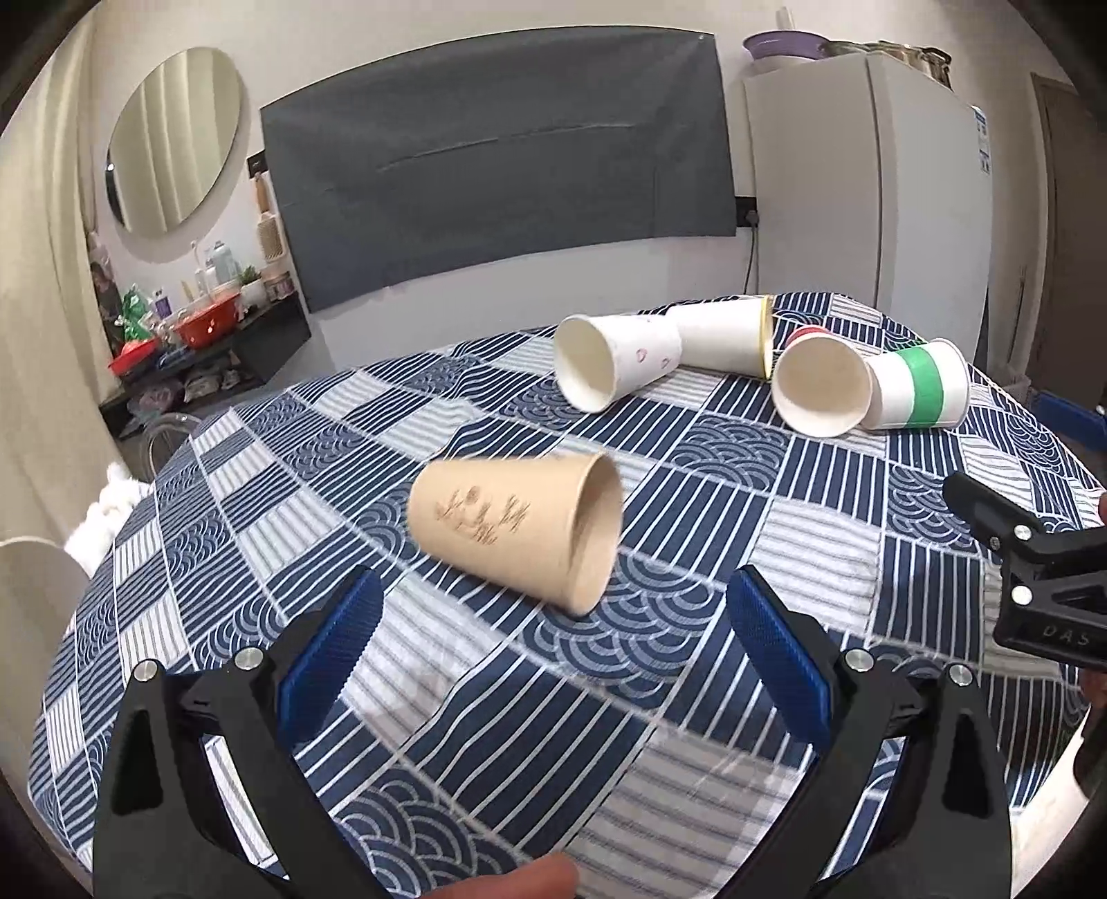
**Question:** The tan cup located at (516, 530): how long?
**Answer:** 4.0 inches.

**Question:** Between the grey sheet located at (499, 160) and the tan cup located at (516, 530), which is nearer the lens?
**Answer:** The tan cup.

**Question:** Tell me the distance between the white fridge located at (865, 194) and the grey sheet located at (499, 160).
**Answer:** 31.0 inches.

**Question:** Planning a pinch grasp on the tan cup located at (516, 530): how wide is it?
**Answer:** 2.2 inches.

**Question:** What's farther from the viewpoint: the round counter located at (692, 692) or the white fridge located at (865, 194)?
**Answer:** The white fridge.

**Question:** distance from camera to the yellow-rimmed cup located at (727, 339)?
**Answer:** 12.3 inches.

